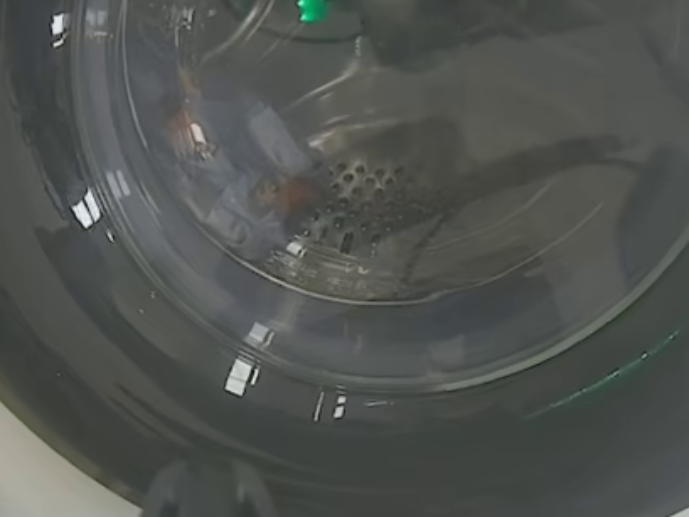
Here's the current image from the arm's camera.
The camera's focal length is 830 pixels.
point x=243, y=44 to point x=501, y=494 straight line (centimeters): 25.5
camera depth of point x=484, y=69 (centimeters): 39.4
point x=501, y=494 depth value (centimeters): 42.0
